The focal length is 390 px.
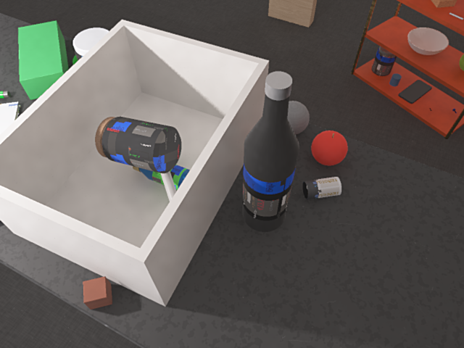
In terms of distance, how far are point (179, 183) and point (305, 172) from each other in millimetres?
239

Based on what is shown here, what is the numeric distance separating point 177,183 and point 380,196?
0.366 meters

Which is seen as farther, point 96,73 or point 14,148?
point 96,73

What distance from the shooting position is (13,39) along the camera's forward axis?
98.5 centimetres

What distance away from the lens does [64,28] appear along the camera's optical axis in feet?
6.673

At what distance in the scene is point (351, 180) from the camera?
2.371 ft

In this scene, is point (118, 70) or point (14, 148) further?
point (118, 70)

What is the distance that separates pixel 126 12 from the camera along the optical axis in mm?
2114

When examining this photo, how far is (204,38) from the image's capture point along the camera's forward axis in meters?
1.975

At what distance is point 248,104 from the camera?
635 mm

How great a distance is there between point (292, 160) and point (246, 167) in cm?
6.7

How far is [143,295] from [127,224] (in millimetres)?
131

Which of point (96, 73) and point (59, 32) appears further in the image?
point (59, 32)

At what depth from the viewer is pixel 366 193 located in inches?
27.78

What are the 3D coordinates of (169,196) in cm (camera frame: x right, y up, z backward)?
(-10.4, -3.7, -64.5)

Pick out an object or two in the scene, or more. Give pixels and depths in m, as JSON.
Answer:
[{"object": "block", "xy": [97, 293], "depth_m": 0.571}, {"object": "bottle", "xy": [270, 159], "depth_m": 0.506}]

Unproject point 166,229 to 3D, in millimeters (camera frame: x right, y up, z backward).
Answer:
(-82, -69, -485)

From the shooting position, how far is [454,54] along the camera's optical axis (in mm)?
1544
